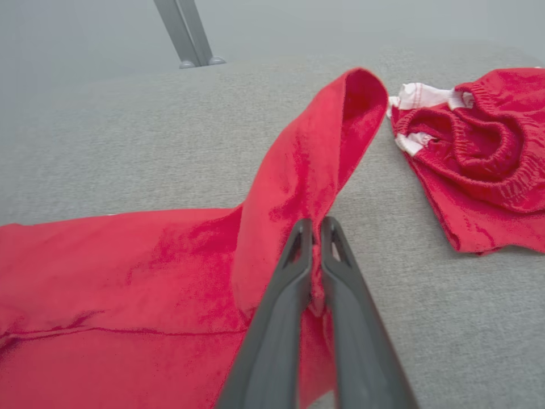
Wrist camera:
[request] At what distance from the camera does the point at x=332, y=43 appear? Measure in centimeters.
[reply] Its depth is about 59.2 centimeters.
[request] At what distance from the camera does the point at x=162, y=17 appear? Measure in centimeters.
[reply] It's 58.1 centimeters away.
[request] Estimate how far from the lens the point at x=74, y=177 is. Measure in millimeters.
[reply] 264 millimeters, roughly.
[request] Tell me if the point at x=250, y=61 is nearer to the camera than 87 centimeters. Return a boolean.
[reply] true
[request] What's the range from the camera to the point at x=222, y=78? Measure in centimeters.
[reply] About 33.7 centimeters from the camera.
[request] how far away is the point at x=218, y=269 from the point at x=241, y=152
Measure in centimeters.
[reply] 10.9 centimeters
